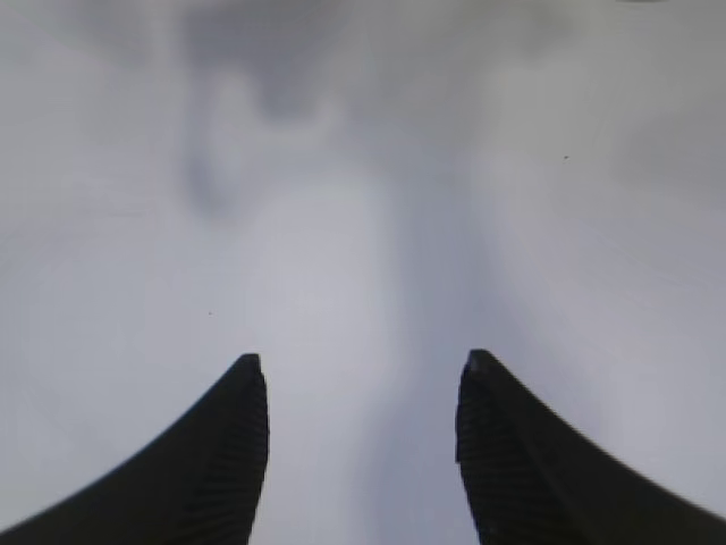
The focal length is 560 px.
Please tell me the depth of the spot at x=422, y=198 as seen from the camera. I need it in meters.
Approximately 0.277 meters.

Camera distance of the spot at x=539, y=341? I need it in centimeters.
Approximately 29.7 centimeters.

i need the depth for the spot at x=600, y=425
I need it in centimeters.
Approximately 31.0 centimeters.

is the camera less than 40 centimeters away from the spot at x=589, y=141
Yep.

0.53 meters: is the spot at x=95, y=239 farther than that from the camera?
Nope.

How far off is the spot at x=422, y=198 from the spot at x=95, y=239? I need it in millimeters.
Approximately 161 millimeters.

